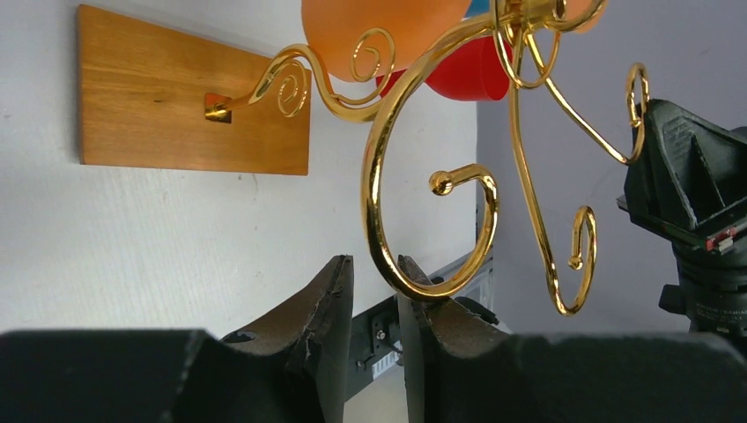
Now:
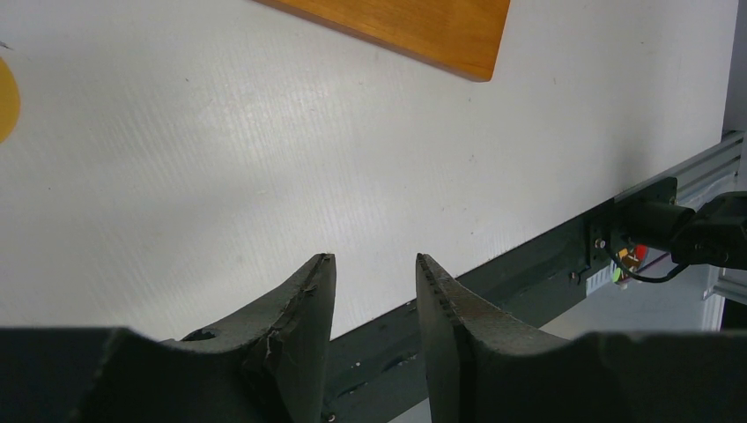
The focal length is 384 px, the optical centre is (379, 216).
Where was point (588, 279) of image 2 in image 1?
[374, 365]
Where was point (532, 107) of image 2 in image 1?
[315, 230]
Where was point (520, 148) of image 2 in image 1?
[304, 263]
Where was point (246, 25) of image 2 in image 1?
[23, 172]
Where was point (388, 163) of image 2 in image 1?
[172, 284]
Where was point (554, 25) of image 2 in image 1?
[333, 169]
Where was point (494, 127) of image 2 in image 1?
[280, 248]
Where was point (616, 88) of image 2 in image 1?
[388, 214]
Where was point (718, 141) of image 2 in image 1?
[474, 248]
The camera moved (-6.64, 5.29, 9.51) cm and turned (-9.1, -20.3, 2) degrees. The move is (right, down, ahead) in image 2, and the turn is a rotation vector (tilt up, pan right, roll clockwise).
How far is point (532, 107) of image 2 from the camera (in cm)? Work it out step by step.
Match in image 1: (315, 230)
Lens distortion: small
Without the rotation = (315, 230) rotated by (9.1, 20.3, -2) degrees = (452, 168)
Shift in x = 452 - 532 = -80 px
Pixels from centre = 452 - 379 = 73 px
Depth = (focal length * move right - pixels from centre * move ahead) / shift = (384 * (-6.64) - 73 * 9.51) / (-80) = (-2549.76 - 694.23) / (-80) = -3243.99 / (-80) = 40.5 cm
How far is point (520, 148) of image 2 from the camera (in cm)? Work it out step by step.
Match in image 1: (304, 263)
Lens distortion: small
Without the rotation = (304, 263) rotated by (9.1, 20.3, -2) degrees = (442, 201)
Shift in x = 442 - 520 = -78 px
Pixels from centre = 442 - 379 = 63 px
Depth = (focal length * move right - pixels from centre * move ahead) / shift = (384 * (-6.64) - 63 * 9.51) / (-78) = (-2549.76 - 599.13) / (-78) = -3148.89 / (-78) = 40.4 cm
